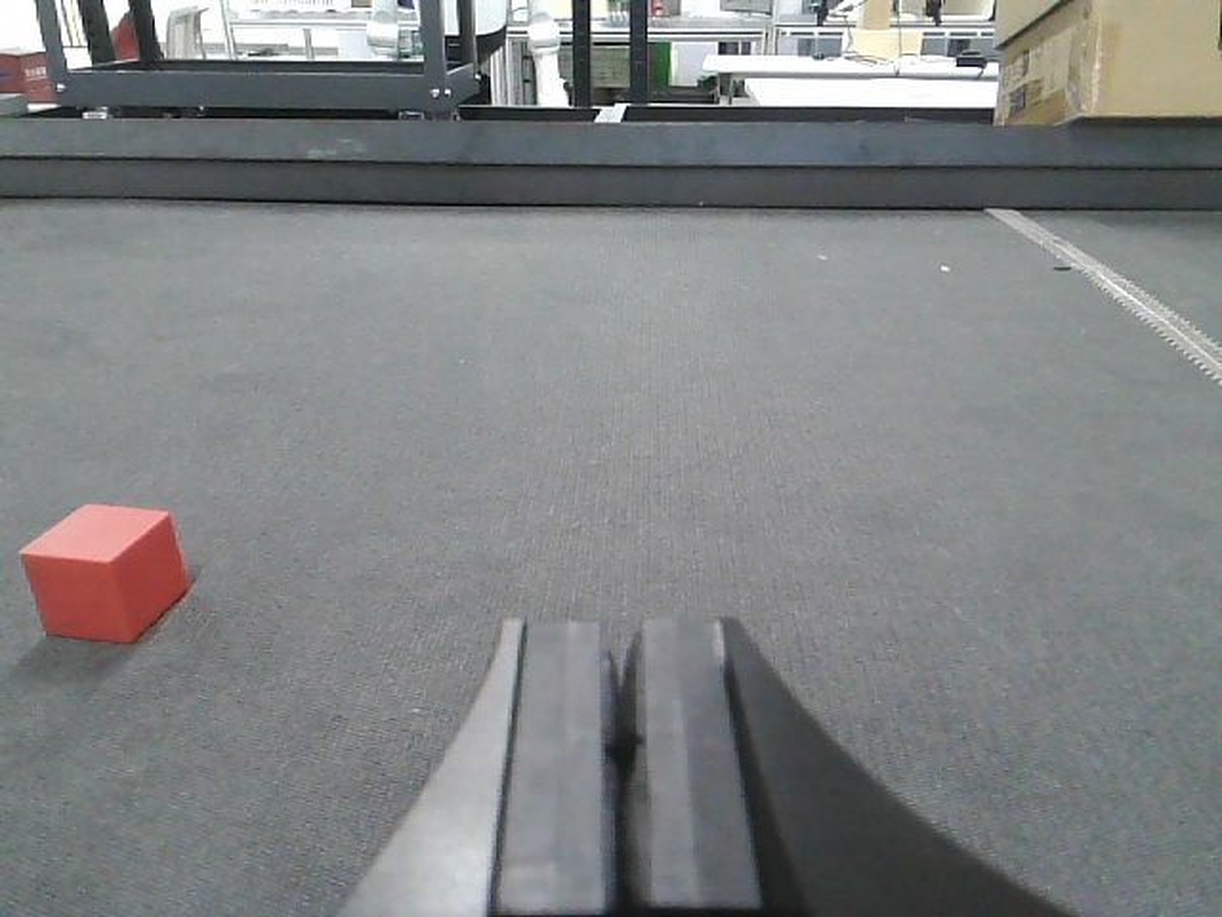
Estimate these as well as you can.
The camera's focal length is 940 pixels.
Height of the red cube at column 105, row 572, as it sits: 3.5 cm
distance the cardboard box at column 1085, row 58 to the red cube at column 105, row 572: 87.0 cm
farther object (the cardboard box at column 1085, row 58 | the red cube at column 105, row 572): the cardboard box
